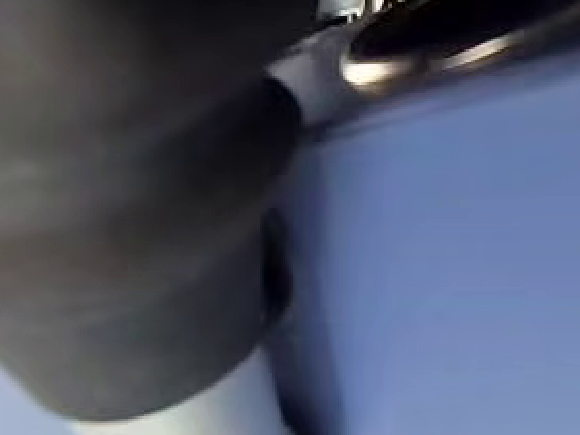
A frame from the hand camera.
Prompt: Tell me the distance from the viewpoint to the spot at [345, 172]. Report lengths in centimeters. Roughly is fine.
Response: 7

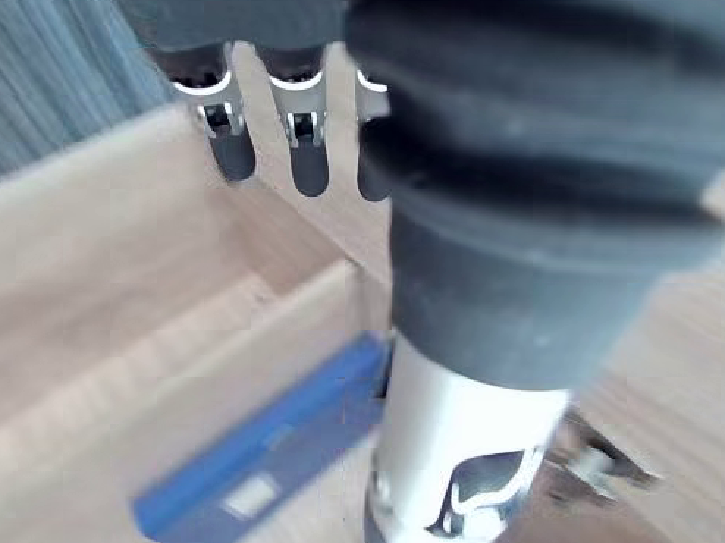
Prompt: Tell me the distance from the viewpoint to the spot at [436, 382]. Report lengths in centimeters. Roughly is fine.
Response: 7

